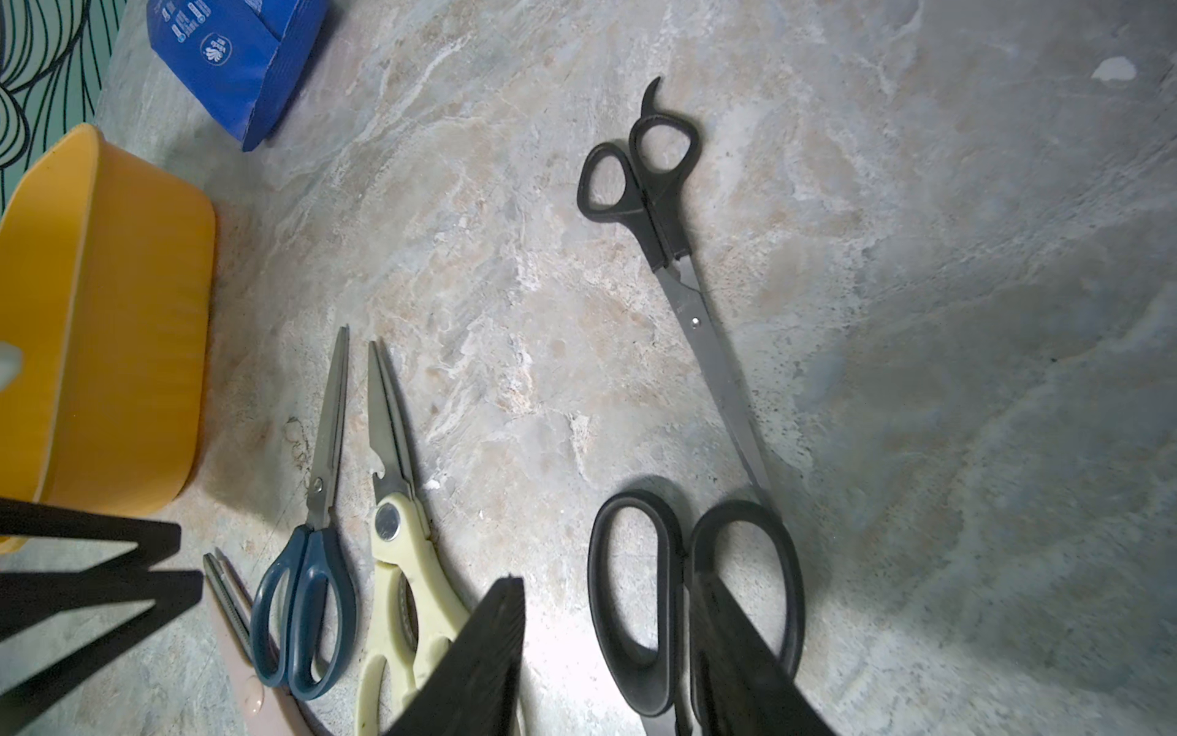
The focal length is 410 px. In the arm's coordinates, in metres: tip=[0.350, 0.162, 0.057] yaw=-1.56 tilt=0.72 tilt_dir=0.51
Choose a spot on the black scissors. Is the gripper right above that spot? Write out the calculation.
Black scissors: at (643, 670)
Where the gripper would land: (657, 545)
Error right in the image ≈ -0.005 m
Error up in the image ≈ -0.039 m
Image right, in the arm's axes = (cos(yaw), sin(yaw)) = (cos(-1.56), sin(-1.56)) = (0.011, -1.000)
Image up, in the arm's axes = (-sin(yaw), cos(yaw)) = (1.000, 0.011)
Move = error right × image right + error up × image up = -0.005 × (0.011, -1.000) + (-0.039) × (1.000, 0.011) = (-0.039, 0.005) m
Goal = tip + move = (0.350, 0.162) + (-0.039, 0.005) = (0.311, 0.167) m
Length of the move = √((-0.039)² + 0.005²) = 0.039 m
Lined up (within 0.02 m)? 0.039 ≥ 0.02, so no
